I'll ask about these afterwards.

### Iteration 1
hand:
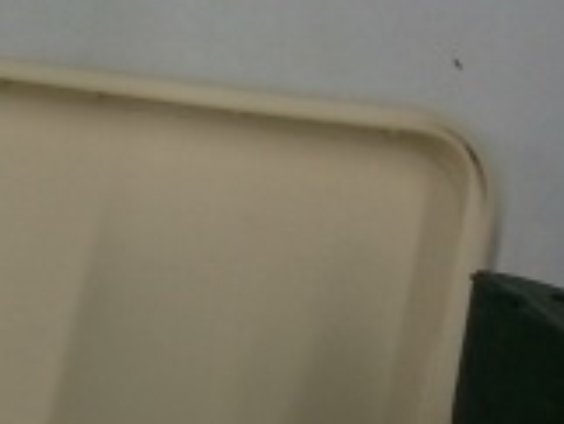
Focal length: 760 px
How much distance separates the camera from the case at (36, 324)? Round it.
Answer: 5 inches

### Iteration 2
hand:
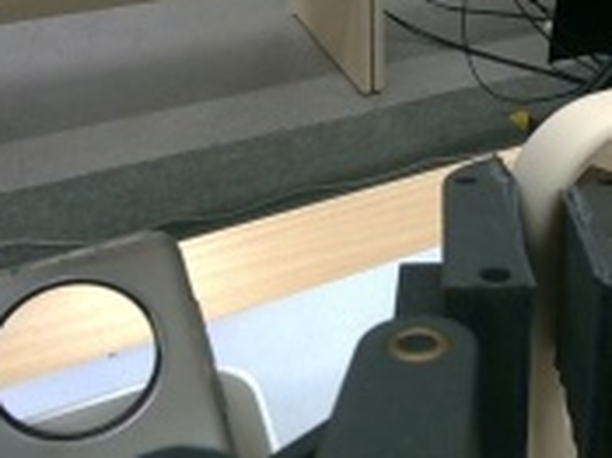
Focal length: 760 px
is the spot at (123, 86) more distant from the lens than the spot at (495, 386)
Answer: yes
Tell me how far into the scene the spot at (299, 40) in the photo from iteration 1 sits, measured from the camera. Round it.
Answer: 6 inches
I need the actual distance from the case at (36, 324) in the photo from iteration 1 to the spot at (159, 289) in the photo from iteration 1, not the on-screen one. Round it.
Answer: 1 inch

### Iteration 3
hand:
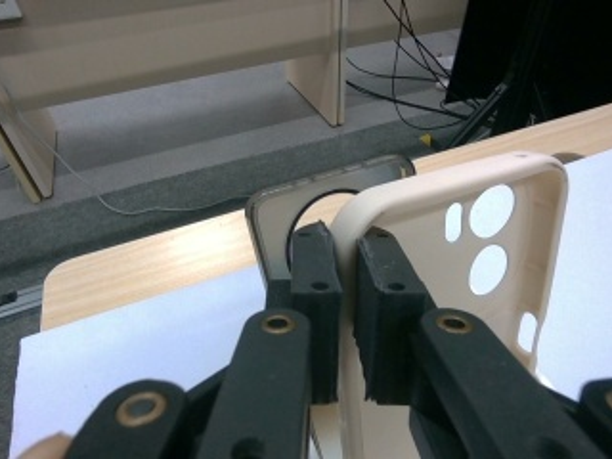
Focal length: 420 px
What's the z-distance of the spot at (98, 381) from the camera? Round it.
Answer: 11 inches
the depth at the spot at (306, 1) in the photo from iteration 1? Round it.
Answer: 6 inches
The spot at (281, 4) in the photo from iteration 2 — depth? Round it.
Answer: 94 inches
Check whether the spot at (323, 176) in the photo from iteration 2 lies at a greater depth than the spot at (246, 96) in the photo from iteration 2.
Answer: no
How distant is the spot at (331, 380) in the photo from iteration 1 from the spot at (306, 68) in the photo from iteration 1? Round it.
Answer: 2 inches
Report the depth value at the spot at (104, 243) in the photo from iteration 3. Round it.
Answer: 54 inches
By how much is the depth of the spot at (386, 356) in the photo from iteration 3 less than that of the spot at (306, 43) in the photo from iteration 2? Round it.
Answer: 83 inches
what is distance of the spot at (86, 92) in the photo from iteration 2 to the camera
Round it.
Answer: 81 inches
